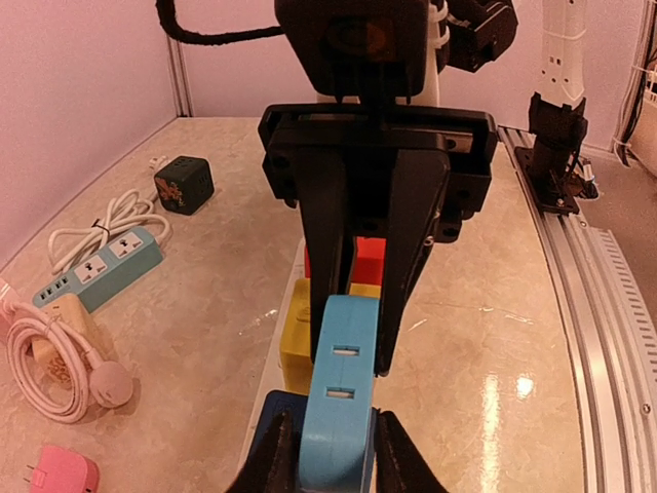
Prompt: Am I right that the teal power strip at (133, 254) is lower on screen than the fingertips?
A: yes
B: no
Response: B

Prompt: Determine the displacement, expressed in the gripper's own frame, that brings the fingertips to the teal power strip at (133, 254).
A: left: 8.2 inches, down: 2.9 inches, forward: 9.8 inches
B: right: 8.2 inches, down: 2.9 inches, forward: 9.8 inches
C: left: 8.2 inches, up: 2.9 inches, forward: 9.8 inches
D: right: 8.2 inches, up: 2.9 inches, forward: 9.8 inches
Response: A

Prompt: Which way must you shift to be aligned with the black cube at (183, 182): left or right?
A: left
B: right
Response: A

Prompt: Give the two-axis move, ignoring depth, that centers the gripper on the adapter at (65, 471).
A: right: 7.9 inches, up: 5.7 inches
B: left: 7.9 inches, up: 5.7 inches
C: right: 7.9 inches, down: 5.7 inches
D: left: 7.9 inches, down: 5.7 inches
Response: D

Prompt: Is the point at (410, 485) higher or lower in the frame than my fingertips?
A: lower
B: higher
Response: A

